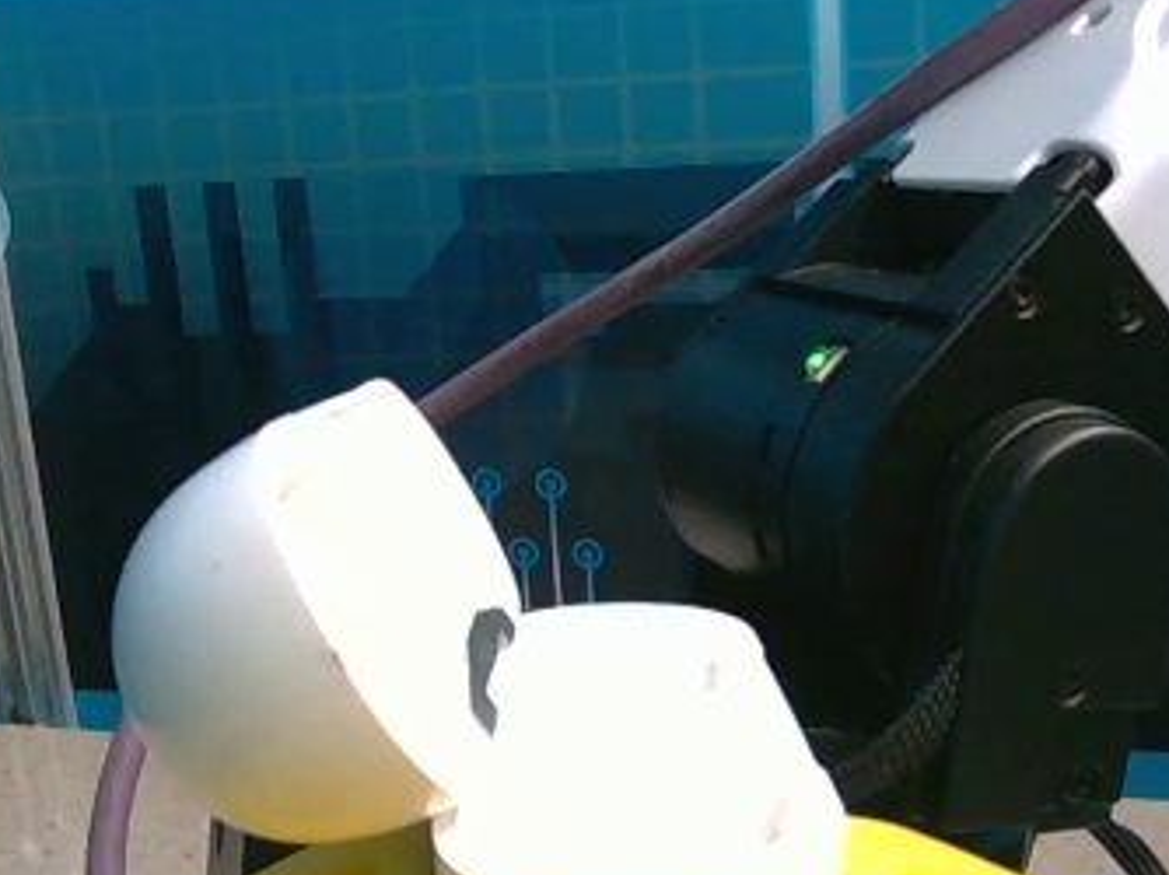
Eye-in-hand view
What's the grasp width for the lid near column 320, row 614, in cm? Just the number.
2.4
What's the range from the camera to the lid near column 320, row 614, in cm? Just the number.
6.7
